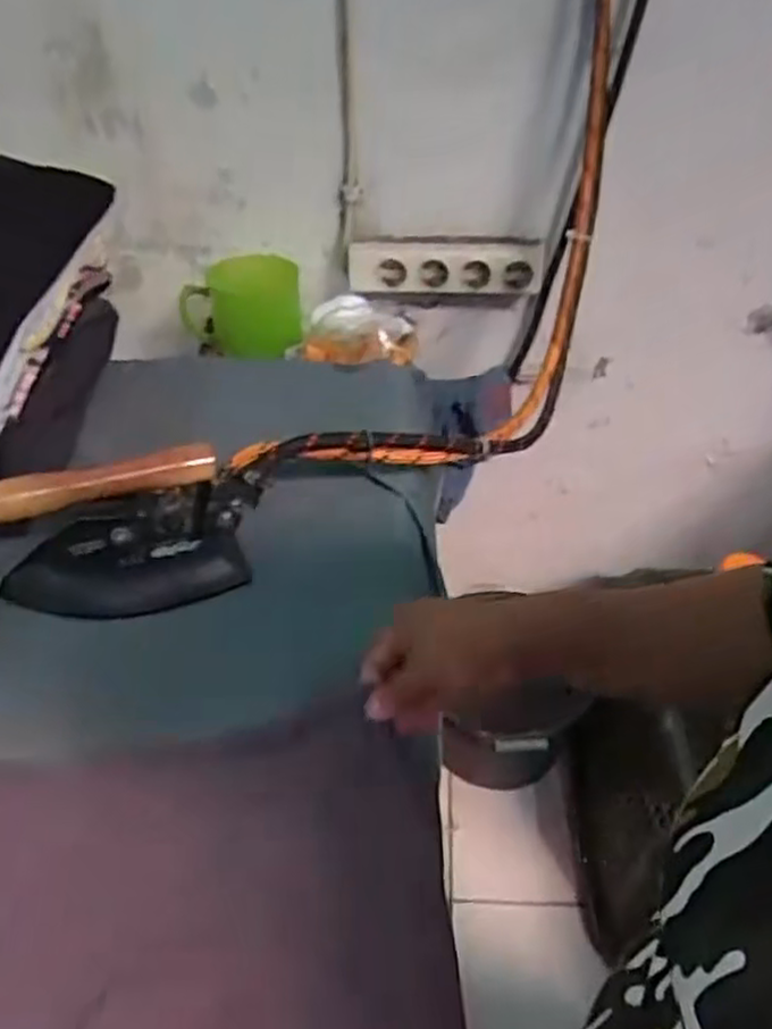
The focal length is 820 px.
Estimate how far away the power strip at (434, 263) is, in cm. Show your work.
Endpoints: (347, 265), (541, 268)
True size ≈ 24.2 cm
Apparent size = sqrt((541 - 347)^2 + (268 - 265)^2) = 194 px
Depth = focal length * true size / apparent size = 820 * 24.2 / 194 = 102.3 cm
